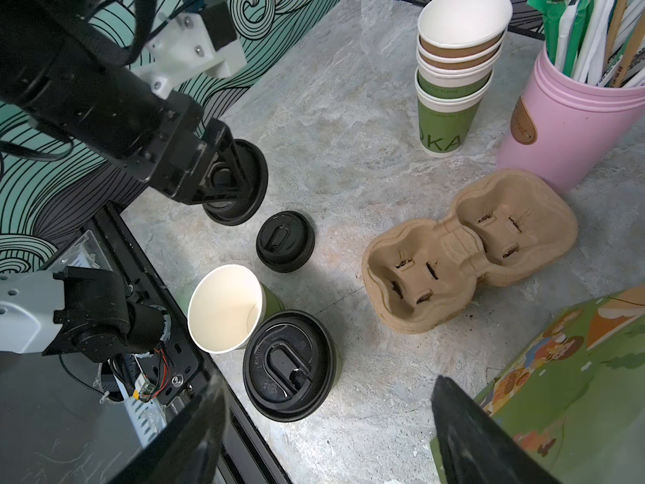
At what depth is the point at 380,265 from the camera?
319mm

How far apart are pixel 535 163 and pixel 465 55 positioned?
0.148 metres

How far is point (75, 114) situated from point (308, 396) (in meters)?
0.242

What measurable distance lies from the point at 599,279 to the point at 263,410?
383 millimetres

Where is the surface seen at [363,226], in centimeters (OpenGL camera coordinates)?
(6.2, 2.2, -40.4)

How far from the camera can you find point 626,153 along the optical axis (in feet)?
1.123

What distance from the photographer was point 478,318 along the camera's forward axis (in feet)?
1.053

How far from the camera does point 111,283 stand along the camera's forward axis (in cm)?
32.3

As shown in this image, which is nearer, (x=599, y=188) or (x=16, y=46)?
(x=16, y=46)

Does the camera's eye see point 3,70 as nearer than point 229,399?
Yes

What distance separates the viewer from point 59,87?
0.151 meters

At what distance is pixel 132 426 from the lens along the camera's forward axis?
0.381 m

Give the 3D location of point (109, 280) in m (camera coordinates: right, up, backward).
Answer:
(-0.248, -0.042, -0.324)

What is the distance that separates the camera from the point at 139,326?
35.9 centimetres

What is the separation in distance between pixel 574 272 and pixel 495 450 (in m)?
0.357

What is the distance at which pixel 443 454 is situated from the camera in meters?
0.087

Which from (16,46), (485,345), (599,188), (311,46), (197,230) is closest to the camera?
(16,46)

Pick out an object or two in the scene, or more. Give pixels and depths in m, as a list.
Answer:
- black sip lid (290, 364): 0.239 m
